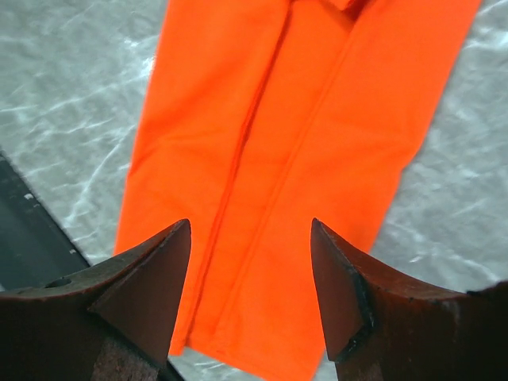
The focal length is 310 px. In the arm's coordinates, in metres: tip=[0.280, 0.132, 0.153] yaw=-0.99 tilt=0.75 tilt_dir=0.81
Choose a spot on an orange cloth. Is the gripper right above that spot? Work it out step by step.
Orange cloth: pixel (288, 111)
Spot straight below the gripper: (286, 187)
Offset right in the image ≈ 0.001 m
Offset up in the image ≈ 0.066 m
Image right, in the arm's axes = (cos(yaw), sin(yaw)) = (cos(-0.99), sin(-0.99)) = (0.549, -0.836)
Image up, in the arm's axes = (-sin(yaw), cos(yaw)) = (0.836, 0.549)
Move = offset right * image right + offset up * image up = 0.001 * (0.549, -0.836) + 0.066 * (0.836, 0.549) = (0.056, 0.035) m
Goal = tip + move = (0.280, 0.132) + (0.056, 0.035) = (0.336, 0.167) m
Length of the move = sqrt(0.056^2 + 0.035^2) = 0.066 m
Lined up (within 0.02 m)? 0.066 >= 0.02, so no
